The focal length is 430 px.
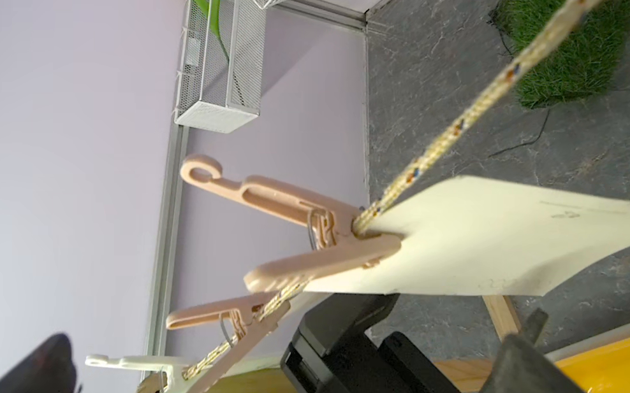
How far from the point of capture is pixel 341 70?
3.045 feet

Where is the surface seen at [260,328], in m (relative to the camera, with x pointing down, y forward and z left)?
(0.055, 0.208, 0.026)

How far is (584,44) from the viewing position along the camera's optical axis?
0.47 m

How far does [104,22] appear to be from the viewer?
705 millimetres

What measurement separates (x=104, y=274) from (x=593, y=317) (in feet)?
2.16

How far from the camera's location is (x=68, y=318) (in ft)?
2.18

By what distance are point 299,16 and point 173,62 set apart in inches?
11.70

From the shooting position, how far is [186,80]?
29.49 inches

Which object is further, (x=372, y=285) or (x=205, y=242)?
(x=205, y=242)

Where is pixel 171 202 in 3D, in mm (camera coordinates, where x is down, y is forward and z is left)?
(6, 727, 248)

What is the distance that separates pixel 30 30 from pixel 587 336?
872mm

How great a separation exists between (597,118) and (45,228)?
76.4 centimetres

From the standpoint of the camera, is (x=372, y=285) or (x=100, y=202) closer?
(x=372, y=285)

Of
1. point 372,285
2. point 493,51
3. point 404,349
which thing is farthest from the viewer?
point 493,51

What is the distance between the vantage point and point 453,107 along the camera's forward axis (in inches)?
27.10

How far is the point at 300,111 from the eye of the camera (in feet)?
2.87

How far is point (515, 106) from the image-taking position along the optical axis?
0.59 meters

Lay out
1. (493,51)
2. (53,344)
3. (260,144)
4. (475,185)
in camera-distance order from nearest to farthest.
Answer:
(53,344), (475,185), (493,51), (260,144)

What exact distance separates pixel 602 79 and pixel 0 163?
81.8 cm

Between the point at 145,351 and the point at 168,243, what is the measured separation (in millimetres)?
157

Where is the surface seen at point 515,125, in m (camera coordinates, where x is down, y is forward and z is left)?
(-0.094, 0.594, -0.268)

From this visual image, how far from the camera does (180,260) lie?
745 millimetres
